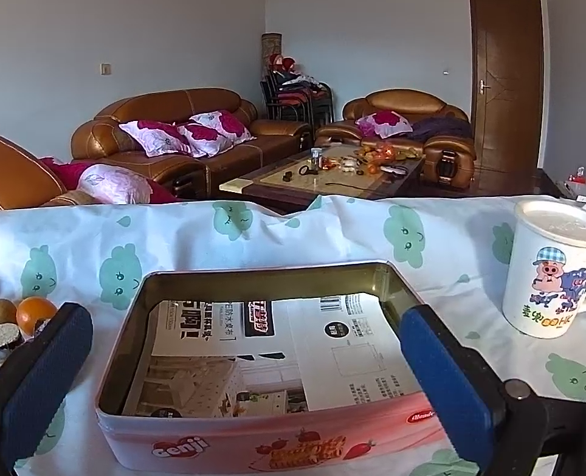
| the white cartoon mug at (557, 276) to pixel (318, 273) straight line | 0.20 metres |
| closer: the white cartoon mug at (557, 276) or the pink tin at (271, 447) | the pink tin |
| Euclidean distance the pink tin at (271, 447) to pixel (327, 227) | 0.23 metres |
| direct distance pixel (107, 177)–pixel (105, 109) | 1.61 metres |
| distant one of pixel (318, 273), pixel (105, 109) | pixel (105, 109) |
| pixel (199, 118) / pixel (468, 68) distance | 3.06 metres |
